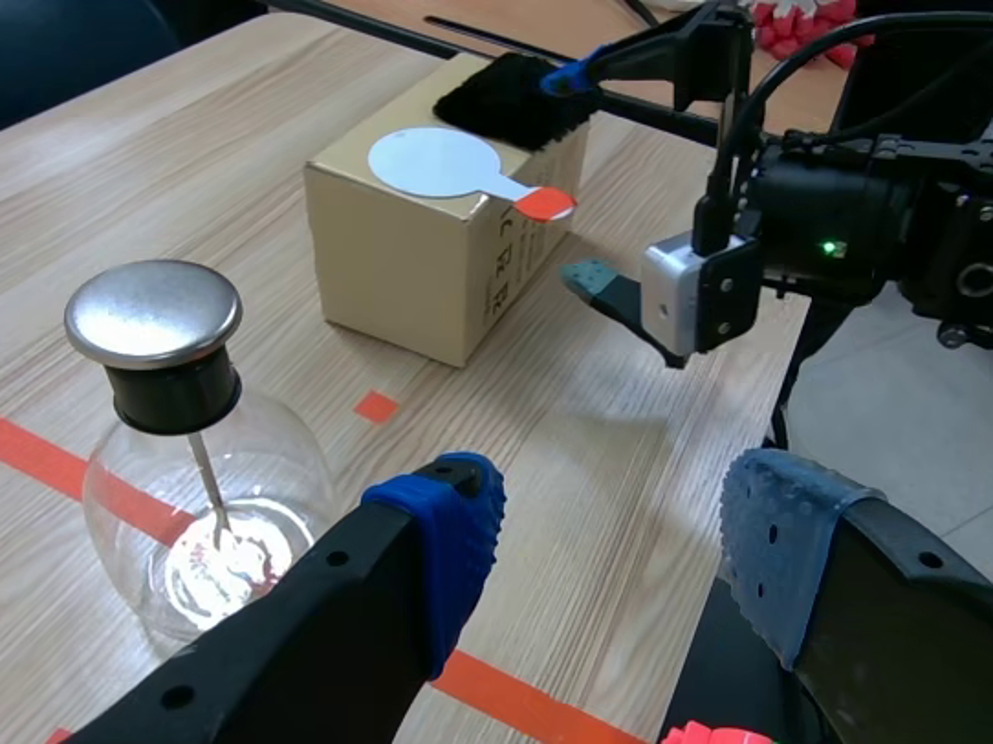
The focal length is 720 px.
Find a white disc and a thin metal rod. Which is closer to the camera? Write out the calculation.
White disc: at (436, 164), depth ≈ 38.1 cm
Thin metal rod: at (193, 438), depth ≈ 24.4 cm
Compare the depths: 24.4 < 38.1
Answer: thin metal rod
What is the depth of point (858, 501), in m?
0.113
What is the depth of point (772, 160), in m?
0.279
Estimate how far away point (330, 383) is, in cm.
41.2
